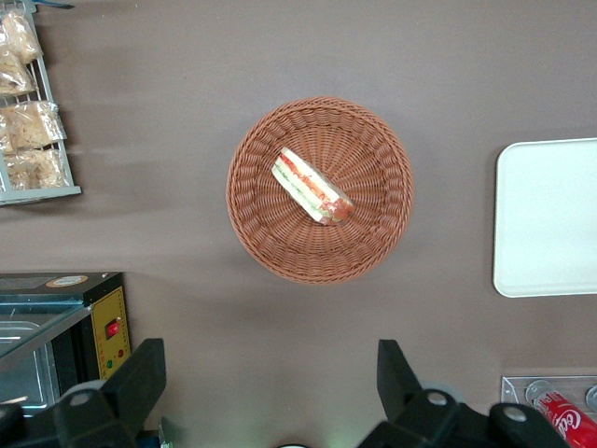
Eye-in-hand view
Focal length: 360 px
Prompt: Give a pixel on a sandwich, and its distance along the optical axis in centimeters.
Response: (312, 186), 51.7 cm

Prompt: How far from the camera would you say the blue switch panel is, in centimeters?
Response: blue switch panel not visible

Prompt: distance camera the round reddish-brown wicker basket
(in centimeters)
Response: roughly 61.4 cm

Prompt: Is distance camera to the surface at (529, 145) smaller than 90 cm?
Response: yes

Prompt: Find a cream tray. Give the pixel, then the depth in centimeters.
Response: (550, 219), 61.0 cm

